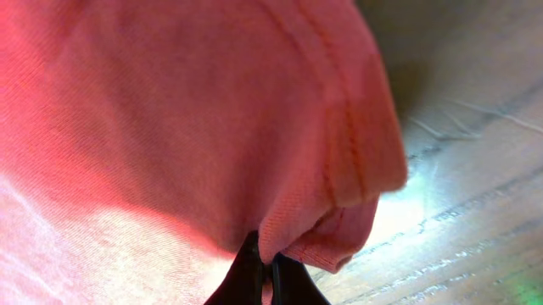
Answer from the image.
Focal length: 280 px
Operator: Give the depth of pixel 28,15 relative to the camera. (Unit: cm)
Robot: 7 cm
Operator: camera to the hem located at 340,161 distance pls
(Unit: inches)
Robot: 3 in
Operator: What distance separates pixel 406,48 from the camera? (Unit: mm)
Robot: 61 mm
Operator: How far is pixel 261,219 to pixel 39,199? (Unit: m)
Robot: 0.08 m
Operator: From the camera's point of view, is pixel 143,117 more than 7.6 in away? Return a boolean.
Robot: False
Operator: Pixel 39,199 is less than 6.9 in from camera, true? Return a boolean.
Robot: True
